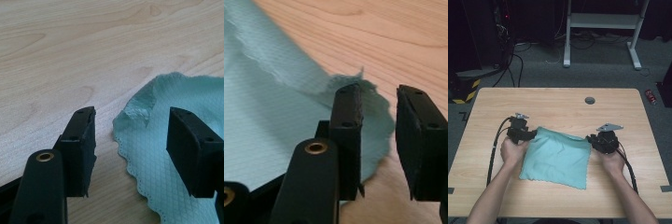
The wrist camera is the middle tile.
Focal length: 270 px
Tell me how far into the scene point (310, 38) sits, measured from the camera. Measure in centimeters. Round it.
18
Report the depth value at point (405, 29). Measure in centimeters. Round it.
17
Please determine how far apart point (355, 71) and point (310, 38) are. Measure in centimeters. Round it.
4
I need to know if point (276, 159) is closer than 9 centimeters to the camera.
No.
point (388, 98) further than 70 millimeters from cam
Yes.
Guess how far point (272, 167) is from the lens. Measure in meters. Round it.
0.12
